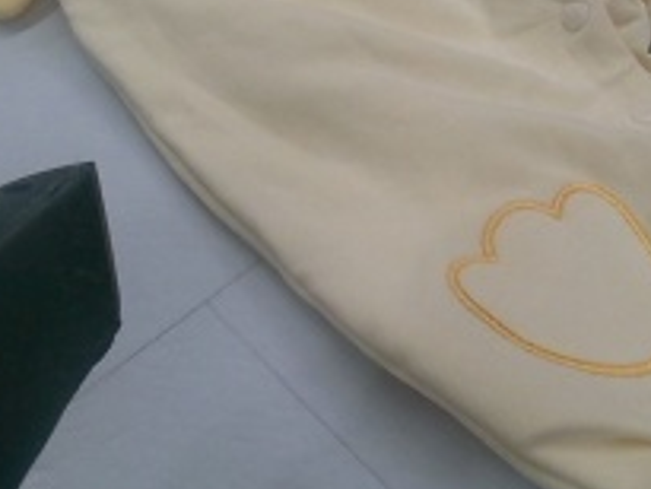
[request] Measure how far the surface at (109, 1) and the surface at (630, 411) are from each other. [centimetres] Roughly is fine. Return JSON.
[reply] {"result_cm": 19}
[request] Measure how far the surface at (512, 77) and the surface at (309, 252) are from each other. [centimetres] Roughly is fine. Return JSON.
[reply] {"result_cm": 9}
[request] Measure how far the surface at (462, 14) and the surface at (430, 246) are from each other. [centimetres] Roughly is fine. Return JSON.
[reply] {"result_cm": 10}
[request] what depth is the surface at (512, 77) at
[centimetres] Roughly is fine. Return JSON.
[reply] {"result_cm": 22}
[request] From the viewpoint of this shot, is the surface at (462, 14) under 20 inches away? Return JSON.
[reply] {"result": true}
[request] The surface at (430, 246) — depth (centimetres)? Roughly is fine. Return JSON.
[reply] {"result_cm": 18}
